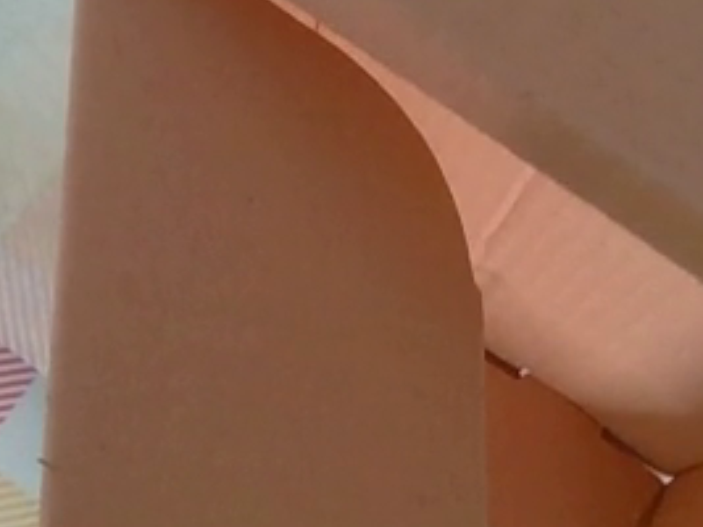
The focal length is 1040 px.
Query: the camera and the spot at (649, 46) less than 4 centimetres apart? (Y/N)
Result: N.
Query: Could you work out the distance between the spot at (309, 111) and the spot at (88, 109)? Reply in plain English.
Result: I'd say 1.8 centimetres.
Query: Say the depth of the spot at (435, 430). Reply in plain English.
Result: Somewhere near 8.3 centimetres.
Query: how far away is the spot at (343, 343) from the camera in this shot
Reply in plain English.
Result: 8.1 centimetres, roughly.
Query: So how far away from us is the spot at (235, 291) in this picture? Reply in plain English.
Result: The camera is 7.7 centimetres from the spot at (235, 291).
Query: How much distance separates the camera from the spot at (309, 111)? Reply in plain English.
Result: The depth is 8.4 centimetres.
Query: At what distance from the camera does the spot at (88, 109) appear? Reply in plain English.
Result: The depth is 7.6 centimetres.
